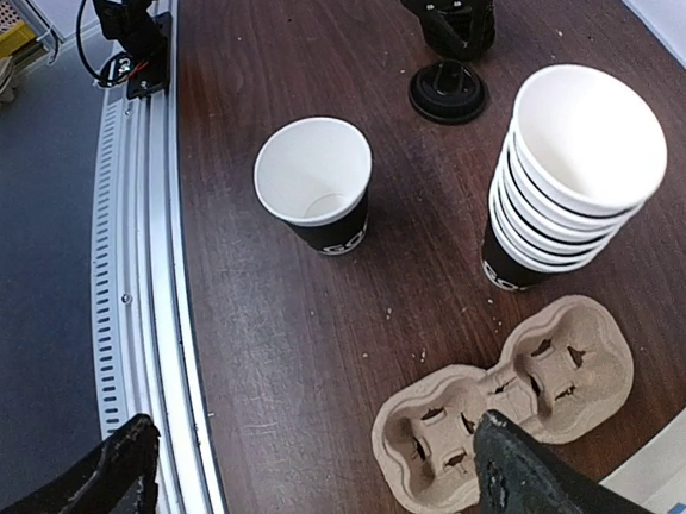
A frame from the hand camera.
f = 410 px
Question: Would the top cup at pixel 588,139 lead if the top cup at pixel 588,139 and the lid at pixel 446,92 got reeled in toward the camera together?
Answer: yes

Question: Which edge of the image, left or right, is the gripper closer to than the top cup at pixel 588,139 is?
Answer: left

Question: Which thirds line would the lid at pixel 446,92 have to cross the centre of the frame to reach: left or right?
Answer: left

